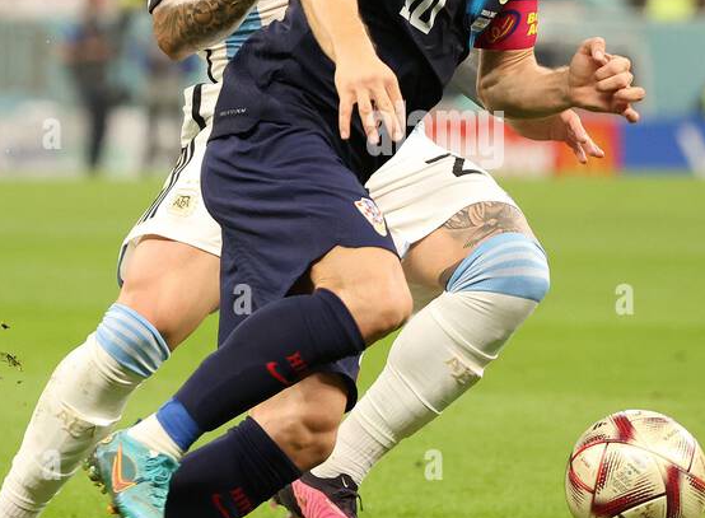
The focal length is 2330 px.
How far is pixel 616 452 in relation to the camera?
5.84 meters

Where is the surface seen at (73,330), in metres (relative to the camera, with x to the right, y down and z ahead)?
(-1.39, 0.35, 11.68)

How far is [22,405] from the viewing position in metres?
9.59

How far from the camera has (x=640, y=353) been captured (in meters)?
11.0

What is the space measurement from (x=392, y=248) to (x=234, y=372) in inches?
18.8

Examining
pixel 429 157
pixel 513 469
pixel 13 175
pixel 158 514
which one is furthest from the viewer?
pixel 13 175

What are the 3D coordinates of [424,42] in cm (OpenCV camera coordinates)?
(17, -51, 543)

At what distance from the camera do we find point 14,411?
936 centimetres

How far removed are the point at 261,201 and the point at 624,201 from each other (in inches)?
628

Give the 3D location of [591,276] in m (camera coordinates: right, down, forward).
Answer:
(1.51, 0.11, 14.65)

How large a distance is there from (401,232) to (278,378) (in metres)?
1.18

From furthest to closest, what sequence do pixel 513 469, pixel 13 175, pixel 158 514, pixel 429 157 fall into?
1. pixel 13 175
2. pixel 513 469
3. pixel 429 157
4. pixel 158 514

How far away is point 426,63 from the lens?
5459mm

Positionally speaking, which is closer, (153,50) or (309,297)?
(309,297)

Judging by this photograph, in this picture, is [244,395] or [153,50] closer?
[244,395]

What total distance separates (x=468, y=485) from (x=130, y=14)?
57.6ft

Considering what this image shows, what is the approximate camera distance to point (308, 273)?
5228 millimetres

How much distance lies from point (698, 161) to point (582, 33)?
195 cm

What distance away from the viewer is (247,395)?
5072mm

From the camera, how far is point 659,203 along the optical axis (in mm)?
20878

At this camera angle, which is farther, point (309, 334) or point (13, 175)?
point (13, 175)

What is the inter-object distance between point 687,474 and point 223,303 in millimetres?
1270

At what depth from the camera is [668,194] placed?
22.1 m
